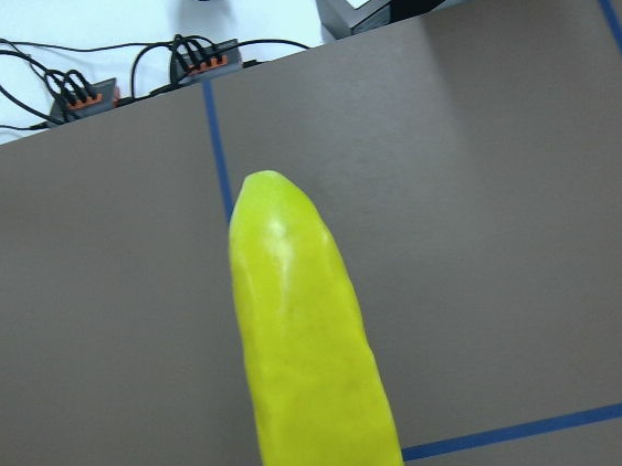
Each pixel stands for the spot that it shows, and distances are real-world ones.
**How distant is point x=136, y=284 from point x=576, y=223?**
41.0 cm

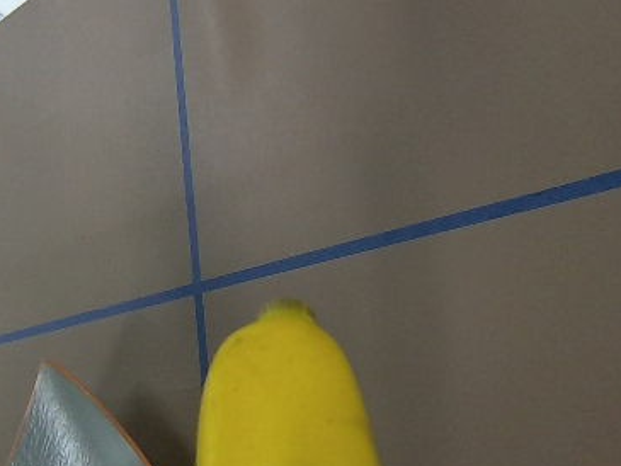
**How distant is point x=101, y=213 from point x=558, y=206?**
46.4 cm

